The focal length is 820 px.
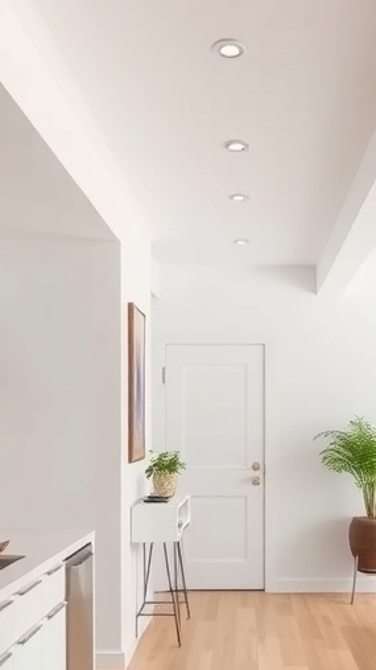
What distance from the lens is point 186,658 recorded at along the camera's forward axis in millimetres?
4573

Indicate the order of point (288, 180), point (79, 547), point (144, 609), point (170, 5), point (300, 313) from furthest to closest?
point (300, 313) > point (144, 609) > point (288, 180) > point (79, 547) > point (170, 5)

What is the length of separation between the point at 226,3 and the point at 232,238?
10.7 feet

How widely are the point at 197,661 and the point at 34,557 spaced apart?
204 cm

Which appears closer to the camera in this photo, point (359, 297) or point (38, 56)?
point (38, 56)

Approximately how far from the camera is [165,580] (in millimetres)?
6506

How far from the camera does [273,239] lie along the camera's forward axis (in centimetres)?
603

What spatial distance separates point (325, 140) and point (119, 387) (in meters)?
1.65

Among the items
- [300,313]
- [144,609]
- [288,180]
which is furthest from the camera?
[300,313]

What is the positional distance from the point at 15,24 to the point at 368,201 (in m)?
1.94

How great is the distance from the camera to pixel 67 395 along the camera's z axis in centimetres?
450

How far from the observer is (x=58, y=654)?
9.70ft

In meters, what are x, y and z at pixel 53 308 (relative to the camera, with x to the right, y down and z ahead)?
(-0.73, -0.13, 4.56)

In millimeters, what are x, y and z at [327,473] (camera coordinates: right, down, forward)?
(1169, 1155, 6690)

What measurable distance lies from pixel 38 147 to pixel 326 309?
4.19 meters

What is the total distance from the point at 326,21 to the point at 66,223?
173cm

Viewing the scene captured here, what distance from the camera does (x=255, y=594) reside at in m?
6.51

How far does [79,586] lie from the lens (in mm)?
3270

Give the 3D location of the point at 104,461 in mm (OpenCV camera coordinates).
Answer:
(-456, 695, 4438)

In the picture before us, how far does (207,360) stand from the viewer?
6.88 metres

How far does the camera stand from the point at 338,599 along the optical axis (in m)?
6.31

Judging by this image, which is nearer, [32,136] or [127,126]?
[32,136]
